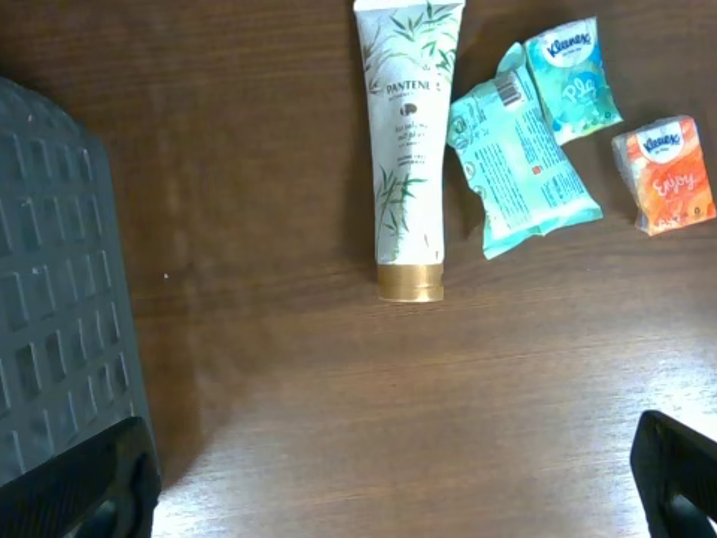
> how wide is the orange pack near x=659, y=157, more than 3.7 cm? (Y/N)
Y.
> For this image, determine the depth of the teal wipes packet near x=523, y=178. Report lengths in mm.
327 mm.
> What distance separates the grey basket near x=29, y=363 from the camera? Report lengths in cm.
24.2 cm.
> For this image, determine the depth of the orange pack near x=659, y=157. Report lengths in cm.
33.6 cm.
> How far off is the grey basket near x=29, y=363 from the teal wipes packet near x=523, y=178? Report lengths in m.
0.304 m.
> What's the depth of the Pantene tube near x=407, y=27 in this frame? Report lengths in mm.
327 mm.
